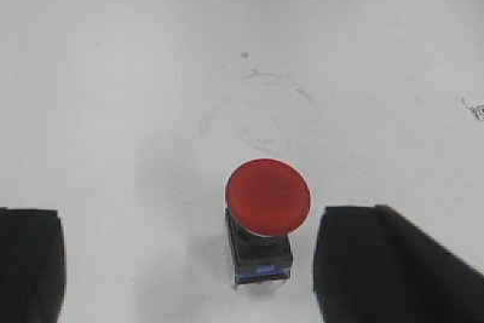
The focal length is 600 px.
<question>What's the red button's width? In cm, please. Roughly is fine. Say it as you would aloud.</question>
<answer>Four centimetres</answer>
